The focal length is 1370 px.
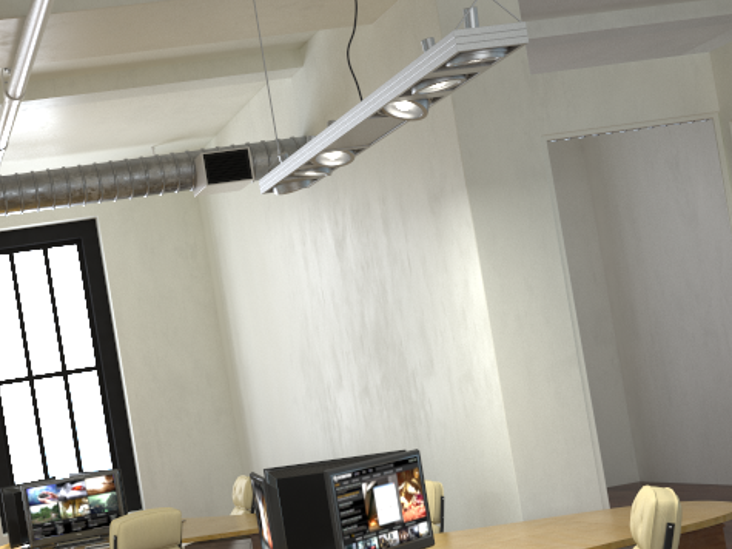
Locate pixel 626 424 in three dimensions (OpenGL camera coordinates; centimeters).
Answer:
(299, -178, -1674)

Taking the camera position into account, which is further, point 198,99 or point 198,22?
point 198,99

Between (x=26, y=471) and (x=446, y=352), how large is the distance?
14.1m

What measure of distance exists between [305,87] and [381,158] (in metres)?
1.63

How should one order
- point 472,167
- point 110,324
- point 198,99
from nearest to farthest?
point 472,167 < point 198,99 < point 110,324

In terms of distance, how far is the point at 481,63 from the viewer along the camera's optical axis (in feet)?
19.4

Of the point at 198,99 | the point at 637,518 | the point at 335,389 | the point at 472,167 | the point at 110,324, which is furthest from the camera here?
the point at 110,324

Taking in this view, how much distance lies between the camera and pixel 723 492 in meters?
14.4

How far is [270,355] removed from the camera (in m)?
13.5

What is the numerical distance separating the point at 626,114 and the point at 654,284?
6.95 m

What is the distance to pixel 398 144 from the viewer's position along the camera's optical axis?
9769mm

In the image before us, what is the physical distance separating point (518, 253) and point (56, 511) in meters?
4.27

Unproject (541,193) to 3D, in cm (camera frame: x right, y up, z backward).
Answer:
(107, 49, -899)

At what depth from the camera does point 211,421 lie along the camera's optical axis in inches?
595

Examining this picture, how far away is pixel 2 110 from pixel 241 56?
7.34ft

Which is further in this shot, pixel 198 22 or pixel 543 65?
pixel 543 65

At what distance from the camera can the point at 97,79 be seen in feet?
35.7

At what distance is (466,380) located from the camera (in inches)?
362

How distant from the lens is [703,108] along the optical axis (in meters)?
9.42

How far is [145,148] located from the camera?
14.3 m

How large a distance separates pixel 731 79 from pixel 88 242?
7913mm

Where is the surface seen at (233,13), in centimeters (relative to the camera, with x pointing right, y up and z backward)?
(-86, 167, -891)

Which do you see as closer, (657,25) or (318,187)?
(318,187)
